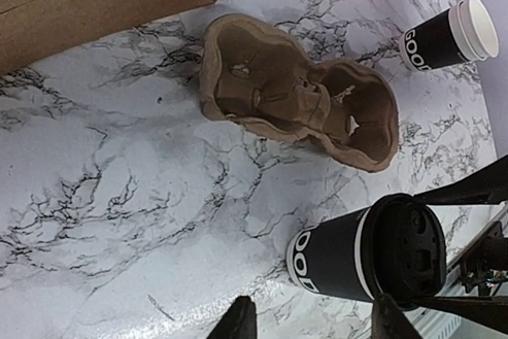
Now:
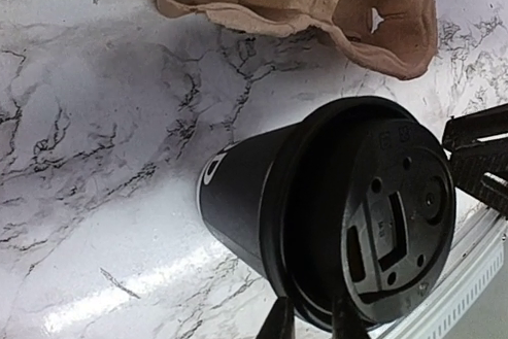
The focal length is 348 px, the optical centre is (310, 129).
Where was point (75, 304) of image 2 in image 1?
[124, 321]
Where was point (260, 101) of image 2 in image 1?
[268, 184]
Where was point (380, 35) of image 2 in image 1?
[355, 138]
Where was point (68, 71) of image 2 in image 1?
[138, 150]
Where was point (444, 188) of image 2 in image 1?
moved
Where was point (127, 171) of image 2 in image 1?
[175, 226]
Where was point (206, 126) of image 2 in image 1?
[231, 199]
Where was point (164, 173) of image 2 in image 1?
[200, 230]
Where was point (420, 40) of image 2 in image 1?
[385, 142]
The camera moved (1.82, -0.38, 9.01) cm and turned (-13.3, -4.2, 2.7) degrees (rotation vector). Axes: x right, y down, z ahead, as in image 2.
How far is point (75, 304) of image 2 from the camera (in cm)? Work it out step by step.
In image 1: (124, 321)
Lens distortion: too large to triangulate
Depth ≈ 14.6 cm
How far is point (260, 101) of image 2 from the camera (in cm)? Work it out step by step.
In image 1: (268, 184)
Lens distortion: small
Corrected for the turn = (268, 184) rotated by (13.3, 4.2, -2.7) degrees = (295, 104)
Parallax in x = 295 - 260 = 35 px
Pixels from centre = 295 - 310 = -15 px
Depth = (focal length * move right - pixels from centre * move ahead) / parallax = (348 * 1.82 - (-15) * 9.01) / 35 = (633.36 - (-135.15)) / 35 = 768.51 / 35 = 22.0 cm
